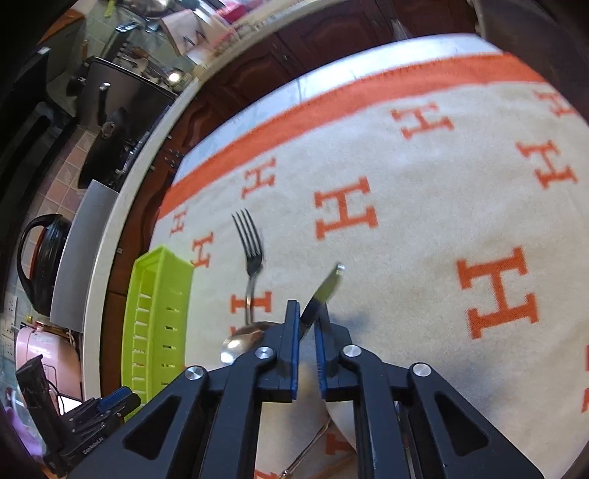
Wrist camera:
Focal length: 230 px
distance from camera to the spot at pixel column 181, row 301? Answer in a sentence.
In camera coordinates, the spot at pixel column 181, row 301 has a depth of 0.214 metres.
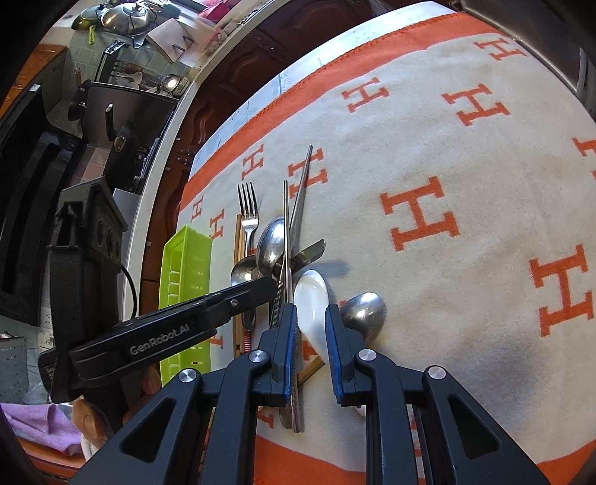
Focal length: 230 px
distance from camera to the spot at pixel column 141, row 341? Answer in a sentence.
In camera coordinates, the spot at pixel column 141, row 341 has a depth of 0.079 metres.
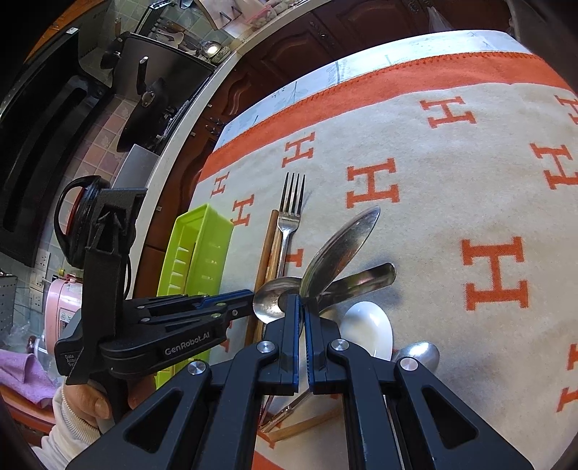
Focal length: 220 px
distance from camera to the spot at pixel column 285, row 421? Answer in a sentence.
In camera coordinates, the spot at pixel column 285, row 421 has a depth of 0.148 metres.
